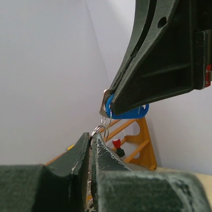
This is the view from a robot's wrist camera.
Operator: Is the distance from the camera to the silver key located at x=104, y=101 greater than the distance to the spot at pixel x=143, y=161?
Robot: Nope
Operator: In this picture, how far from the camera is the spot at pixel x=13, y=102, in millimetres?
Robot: 580 millimetres
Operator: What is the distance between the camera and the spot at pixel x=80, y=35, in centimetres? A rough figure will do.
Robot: 83 centimetres
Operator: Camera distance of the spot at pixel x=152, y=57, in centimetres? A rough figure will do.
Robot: 15 centimetres
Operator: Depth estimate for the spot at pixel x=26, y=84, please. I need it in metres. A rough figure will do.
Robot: 0.62 metres
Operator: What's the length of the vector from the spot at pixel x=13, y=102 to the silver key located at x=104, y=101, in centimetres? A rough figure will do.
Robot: 54 centimetres
